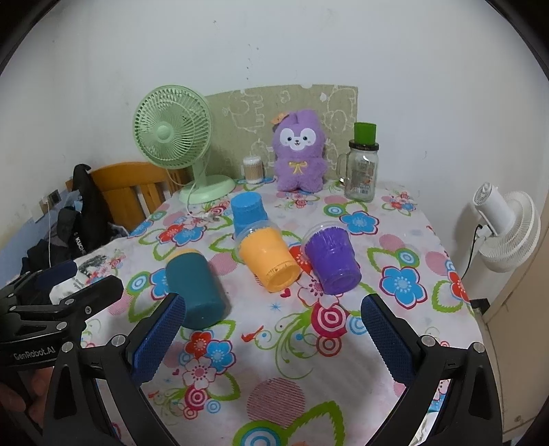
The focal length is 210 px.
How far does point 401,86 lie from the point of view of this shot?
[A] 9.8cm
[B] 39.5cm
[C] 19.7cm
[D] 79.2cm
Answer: B
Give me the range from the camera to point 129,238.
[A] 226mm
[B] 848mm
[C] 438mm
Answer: C
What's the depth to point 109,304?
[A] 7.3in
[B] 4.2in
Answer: B
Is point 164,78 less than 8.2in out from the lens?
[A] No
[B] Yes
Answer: A
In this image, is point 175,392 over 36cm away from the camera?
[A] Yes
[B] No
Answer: B
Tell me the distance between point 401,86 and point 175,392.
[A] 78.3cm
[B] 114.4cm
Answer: A
